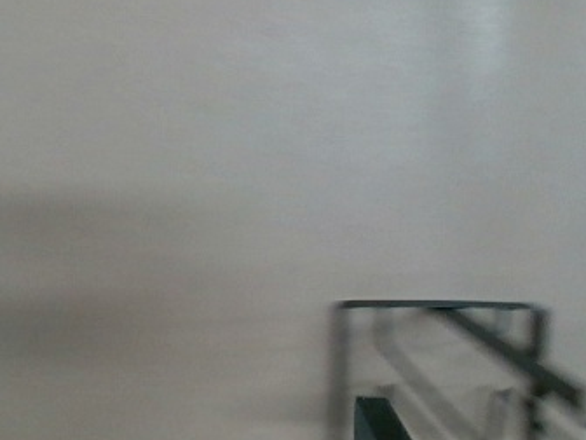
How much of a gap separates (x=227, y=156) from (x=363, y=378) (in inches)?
6.59

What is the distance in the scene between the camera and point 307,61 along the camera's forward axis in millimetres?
422

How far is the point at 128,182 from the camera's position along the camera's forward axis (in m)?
0.414

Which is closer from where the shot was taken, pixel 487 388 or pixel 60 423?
pixel 60 423

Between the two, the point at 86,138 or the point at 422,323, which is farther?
the point at 422,323

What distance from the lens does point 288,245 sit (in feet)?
1.429

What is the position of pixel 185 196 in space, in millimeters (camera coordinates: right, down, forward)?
(-68, -15, 421)

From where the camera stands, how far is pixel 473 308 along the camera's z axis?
1.506 feet

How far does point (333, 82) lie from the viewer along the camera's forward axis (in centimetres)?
42.6

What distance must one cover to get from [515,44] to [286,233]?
0.616 ft

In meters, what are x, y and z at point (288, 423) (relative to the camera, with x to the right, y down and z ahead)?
(-0.004, 0.130, 0.451)

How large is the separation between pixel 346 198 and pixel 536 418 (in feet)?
0.625

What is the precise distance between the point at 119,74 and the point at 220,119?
69 millimetres

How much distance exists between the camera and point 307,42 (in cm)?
42.0

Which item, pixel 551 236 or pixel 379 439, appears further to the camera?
pixel 551 236

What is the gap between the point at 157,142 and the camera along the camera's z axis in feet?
1.357

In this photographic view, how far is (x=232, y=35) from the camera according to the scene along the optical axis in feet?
1.351

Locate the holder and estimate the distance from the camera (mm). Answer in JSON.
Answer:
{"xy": [475, 400], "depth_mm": 469}
